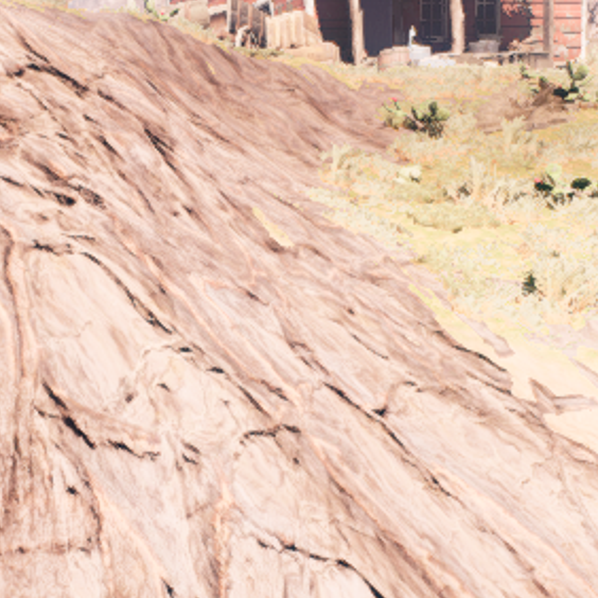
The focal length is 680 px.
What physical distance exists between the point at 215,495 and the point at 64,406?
0.59 metres

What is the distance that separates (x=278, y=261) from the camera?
3994 mm

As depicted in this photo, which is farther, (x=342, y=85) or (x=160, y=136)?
(x=342, y=85)

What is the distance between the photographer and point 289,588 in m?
2.24

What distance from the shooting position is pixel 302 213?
16.4ft

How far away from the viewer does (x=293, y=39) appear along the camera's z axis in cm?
1210

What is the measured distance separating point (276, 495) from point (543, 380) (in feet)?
7.10

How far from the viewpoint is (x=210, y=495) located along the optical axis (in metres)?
2.26

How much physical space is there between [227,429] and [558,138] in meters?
7.75

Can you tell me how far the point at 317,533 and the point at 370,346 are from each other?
4.81 ft

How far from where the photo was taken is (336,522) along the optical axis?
2.48 metres

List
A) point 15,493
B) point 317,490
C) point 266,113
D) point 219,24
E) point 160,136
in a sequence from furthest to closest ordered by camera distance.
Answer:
point 219,24 > point 266,113 > point 160,136 > point 317,490 > point 15,493

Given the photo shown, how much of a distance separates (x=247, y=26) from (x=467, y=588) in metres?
11.2

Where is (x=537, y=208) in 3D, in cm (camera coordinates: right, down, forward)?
(187, -73, 607)

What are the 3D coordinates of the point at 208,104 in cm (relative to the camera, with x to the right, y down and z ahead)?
(-101, -209, 729)

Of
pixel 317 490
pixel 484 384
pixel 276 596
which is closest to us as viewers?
pixel 276 596

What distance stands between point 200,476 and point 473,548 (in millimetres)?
1202

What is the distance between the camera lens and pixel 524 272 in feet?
16.9

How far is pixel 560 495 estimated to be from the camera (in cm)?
337

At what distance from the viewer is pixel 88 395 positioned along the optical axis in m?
2.23

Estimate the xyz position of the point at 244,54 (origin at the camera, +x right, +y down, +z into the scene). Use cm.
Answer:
(-87, -368, 1027)

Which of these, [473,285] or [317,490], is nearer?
[317,490]
